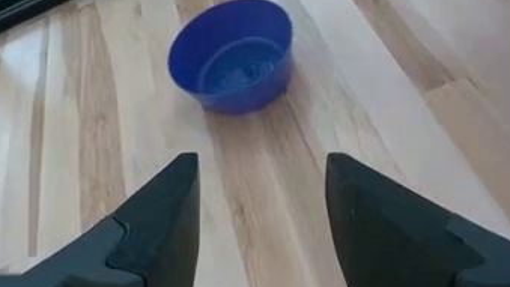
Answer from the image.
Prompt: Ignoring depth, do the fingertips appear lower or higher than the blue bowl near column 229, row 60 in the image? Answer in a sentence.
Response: In the image, the fingertips appear lower than the blue bowl near column 229, row 60.

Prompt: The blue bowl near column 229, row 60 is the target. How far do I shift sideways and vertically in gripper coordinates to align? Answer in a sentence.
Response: It's 0.2 cm to the right and 9.4 cm down in the gripper's frame.

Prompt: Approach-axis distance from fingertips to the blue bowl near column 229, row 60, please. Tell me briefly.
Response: Around 37.2 cm to go.

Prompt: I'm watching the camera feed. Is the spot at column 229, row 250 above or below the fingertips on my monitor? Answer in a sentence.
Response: In the photo, the spot at column 229, row 250 is below the fingertips.

